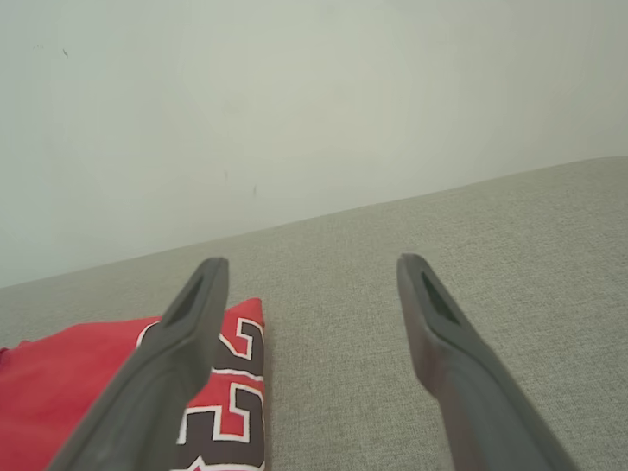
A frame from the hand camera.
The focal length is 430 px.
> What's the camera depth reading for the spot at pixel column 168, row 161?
roughly 62.9 cm
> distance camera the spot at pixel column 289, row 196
roughly 64.4 cm
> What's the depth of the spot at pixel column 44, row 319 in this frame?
roughly 39.7 cm
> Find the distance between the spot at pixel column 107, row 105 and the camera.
roughly 60.1 cm
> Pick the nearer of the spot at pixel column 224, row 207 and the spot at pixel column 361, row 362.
the spot at pixel column 361, row 362
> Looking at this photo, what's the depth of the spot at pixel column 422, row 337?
roughly 8.6 cm
